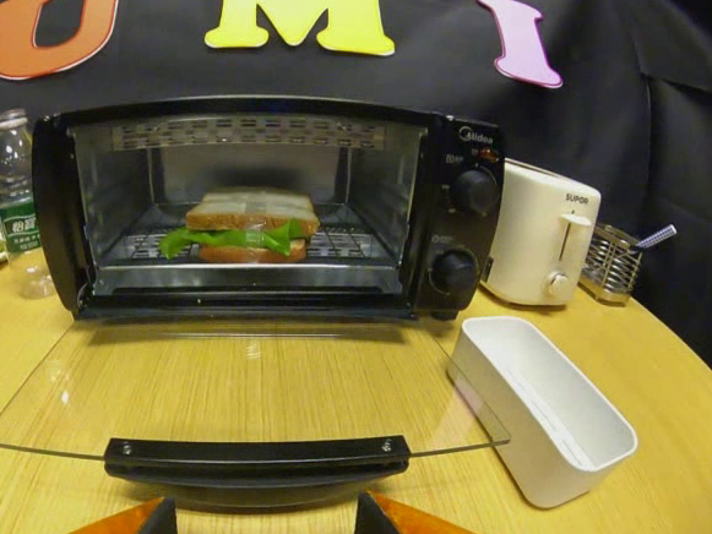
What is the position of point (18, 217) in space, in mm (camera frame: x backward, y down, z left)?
(-263, -72, 301)

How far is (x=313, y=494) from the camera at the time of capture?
14.8cm

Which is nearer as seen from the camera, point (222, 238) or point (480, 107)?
point (222, 238)

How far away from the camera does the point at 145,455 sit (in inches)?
5.02

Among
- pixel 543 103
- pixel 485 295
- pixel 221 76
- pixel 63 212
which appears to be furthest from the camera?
pixel 543 103

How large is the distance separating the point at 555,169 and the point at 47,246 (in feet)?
3.03

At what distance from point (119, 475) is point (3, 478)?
3.99 inches

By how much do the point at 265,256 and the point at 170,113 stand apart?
138 millimetres

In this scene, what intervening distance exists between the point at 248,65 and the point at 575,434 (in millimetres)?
739

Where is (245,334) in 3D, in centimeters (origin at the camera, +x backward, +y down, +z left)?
(-29.8, 6.1, 8.7)

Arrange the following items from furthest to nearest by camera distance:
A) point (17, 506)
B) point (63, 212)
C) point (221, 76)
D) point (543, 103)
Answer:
point (543, 103) → point (221, 76) → point (63, 212) → point (17, 506)

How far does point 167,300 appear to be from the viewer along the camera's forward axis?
0.898 feet

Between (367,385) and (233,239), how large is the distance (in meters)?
0.15

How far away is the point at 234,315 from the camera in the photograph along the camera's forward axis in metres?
0.30

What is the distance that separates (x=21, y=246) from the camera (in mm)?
274

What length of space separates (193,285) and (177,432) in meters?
0.14

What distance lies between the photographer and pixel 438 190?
0.918 ft

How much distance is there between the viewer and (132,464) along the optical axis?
12.3 cm

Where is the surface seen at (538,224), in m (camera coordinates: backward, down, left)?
(-0.363, -0.055, -0.184)

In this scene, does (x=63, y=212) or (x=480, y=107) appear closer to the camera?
(x=63, y=212)

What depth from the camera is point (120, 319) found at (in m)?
0.29

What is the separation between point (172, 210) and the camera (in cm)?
43.1

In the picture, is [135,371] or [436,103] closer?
[135,371]
